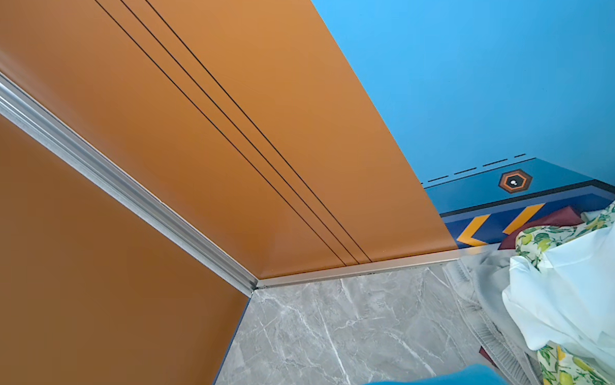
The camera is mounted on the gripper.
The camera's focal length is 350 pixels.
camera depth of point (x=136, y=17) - 0.53 m
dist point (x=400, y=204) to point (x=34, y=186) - 0.71 m
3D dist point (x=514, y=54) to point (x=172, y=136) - 0.57 m
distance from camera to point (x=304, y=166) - 0.63 m
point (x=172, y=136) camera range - 0.69 m
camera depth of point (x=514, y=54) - 0.38 m
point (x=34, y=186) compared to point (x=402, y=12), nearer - point (x=402, y=12)
